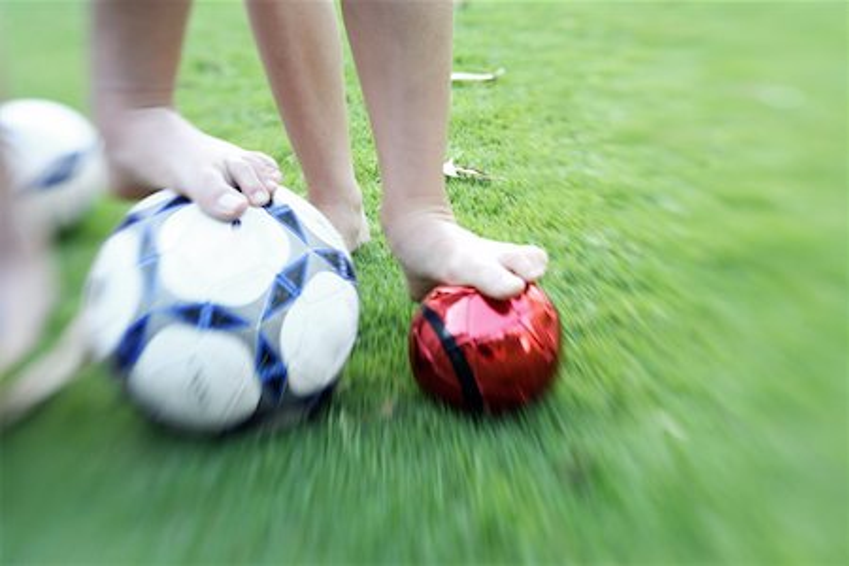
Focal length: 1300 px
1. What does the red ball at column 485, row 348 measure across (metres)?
Approx. 0.122 metres
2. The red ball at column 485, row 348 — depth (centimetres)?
Approx. 105.6 centimetres
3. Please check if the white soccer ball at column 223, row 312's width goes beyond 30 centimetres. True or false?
False
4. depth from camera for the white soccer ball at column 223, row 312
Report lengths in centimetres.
Approx. 102.5 centimetres
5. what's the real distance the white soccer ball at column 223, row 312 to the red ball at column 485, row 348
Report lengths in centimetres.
Approx. 21.2 centimetres
